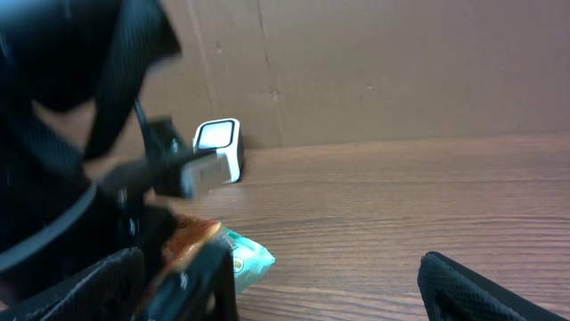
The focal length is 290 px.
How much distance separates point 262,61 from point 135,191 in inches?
18.25

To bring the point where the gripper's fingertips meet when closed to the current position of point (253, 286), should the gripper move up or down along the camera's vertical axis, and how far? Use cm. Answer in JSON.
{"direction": "down", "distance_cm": 10.4}

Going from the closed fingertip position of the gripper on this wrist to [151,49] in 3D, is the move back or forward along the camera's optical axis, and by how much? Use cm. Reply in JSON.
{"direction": "forward", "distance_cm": 2.2}

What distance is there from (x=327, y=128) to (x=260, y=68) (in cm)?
18.6

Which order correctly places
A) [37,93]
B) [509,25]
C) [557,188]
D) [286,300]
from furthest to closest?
[509,25], [557,188], [286,300], [37,93]

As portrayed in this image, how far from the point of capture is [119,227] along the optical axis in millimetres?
151

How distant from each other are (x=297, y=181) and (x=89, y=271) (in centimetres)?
43.8

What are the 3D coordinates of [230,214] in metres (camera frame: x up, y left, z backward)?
(-0.085, 0.081, -0.446)

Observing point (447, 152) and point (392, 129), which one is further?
point (392, 129)

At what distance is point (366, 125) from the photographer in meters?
0.591

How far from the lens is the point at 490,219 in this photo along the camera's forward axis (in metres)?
0.348

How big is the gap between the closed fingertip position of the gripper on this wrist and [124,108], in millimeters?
96

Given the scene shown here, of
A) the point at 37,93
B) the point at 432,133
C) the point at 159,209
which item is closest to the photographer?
the point at 37,93

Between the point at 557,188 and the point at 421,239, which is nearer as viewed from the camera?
the point at 421,239

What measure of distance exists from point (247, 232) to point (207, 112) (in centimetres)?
35.5

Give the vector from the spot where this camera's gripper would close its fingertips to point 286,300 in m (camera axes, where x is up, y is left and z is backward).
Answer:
(-0.109, -0.004, -0.198)

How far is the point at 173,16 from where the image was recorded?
22.78 inches

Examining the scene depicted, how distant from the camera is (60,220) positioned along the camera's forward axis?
0.127 metres

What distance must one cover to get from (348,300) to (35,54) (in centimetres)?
29.5

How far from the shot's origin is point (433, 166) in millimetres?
481

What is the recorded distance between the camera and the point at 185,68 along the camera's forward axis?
623mm

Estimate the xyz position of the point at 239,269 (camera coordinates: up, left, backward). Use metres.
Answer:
(-0.077, 0.030, -0.200)

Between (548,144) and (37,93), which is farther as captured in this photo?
(548,144)

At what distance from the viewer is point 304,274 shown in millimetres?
320

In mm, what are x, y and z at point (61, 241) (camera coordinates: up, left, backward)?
(-36, 97, -126)

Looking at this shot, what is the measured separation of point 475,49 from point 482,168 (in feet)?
0.672

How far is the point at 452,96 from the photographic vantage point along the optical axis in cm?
53.0
